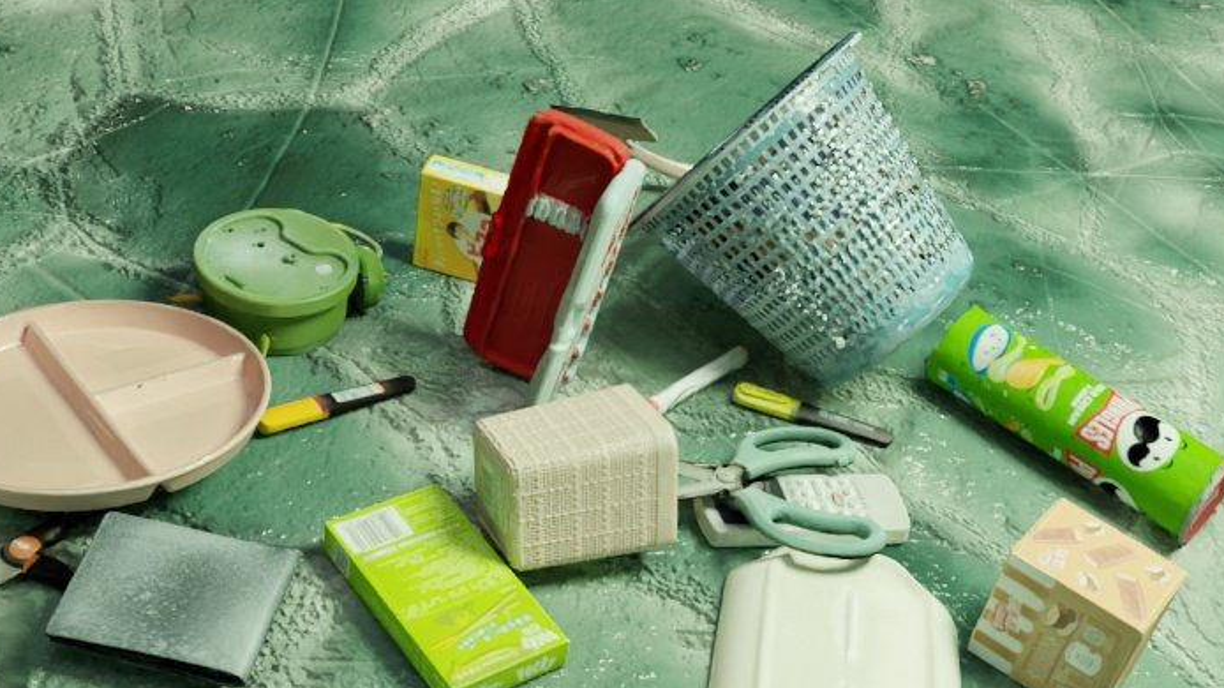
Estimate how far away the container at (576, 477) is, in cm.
104.5
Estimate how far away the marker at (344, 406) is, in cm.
112.6
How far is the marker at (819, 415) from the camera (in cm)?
120.9
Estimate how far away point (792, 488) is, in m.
1.114
